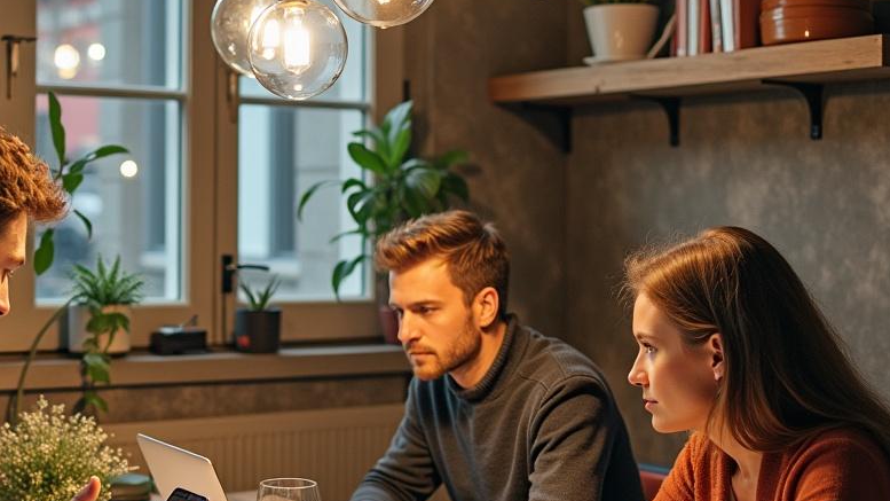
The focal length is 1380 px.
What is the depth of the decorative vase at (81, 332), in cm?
371.9
